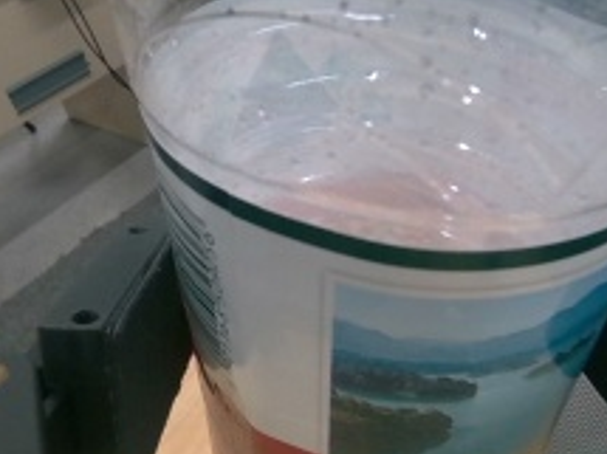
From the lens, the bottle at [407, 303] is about 0.06 m away.
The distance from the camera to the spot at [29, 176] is 1.91 m.
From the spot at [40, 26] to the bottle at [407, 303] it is 1.55 m.
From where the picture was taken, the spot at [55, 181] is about 1.85 m away.
